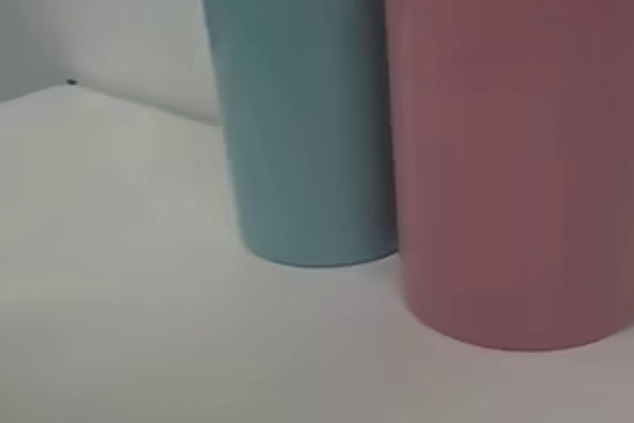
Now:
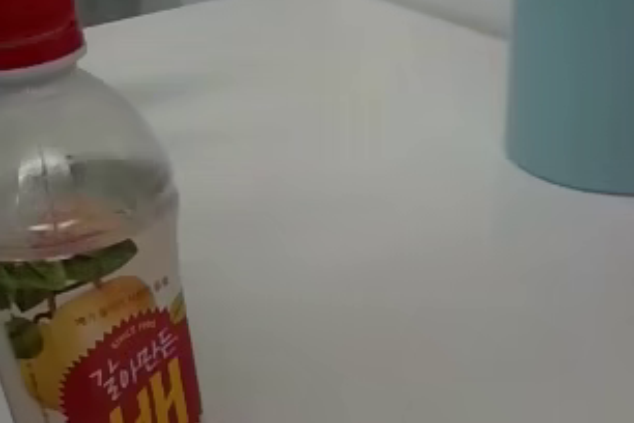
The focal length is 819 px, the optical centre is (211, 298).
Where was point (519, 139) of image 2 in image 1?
[247, 229]
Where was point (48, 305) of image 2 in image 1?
out of view
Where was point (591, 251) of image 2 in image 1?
[312, 321]
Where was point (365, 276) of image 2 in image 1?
[131, 374]
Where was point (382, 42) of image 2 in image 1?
[129, 143]
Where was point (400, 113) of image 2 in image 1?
[150, 212]
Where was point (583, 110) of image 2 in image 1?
[290, 203]
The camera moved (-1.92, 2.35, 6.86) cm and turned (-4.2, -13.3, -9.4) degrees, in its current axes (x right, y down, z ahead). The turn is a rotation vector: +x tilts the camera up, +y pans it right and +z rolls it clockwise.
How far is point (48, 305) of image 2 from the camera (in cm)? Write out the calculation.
Match in image 1: out of view, so can't triangulate
Depth by eye ≈ 22.3 cm
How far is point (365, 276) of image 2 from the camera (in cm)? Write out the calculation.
Match in image 1: (131, 374)
Lens distortion: small
Without the rotation = (131, 374) rotated by (4.2, 13.3, 9.4) degrees = (315, 315)
Disparity in x = 315 - 365 = -50 px
Pixels from centre = 315 - 211 = 104 px
Depth = (focal length · move right - pixels from centre · move ahead) / disparity = (819 · (-1.92) - 104 · 6.86) / (-50) = (-1572.48 - 713.44) / (-50) = -2285.92 / (-50) = 45.7 cm
